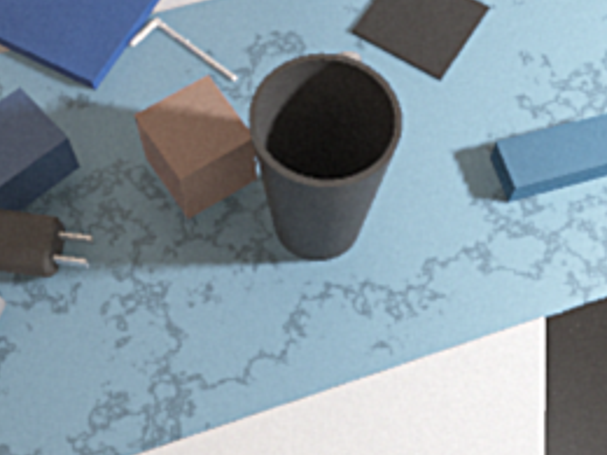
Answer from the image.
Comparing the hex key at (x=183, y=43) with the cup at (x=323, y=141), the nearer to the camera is the cup.
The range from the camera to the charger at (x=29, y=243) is 17.7 inches.
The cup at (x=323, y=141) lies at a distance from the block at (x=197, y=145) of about 2.4 inches.
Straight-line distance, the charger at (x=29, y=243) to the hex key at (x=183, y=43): 5.9 inches.
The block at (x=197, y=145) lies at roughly 17.9 inches from the camera.
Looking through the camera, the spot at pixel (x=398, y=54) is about 20.8 inches away.
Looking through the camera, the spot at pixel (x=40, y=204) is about 19.1 inches away.
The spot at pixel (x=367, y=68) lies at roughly 16.0 inches from the camera.
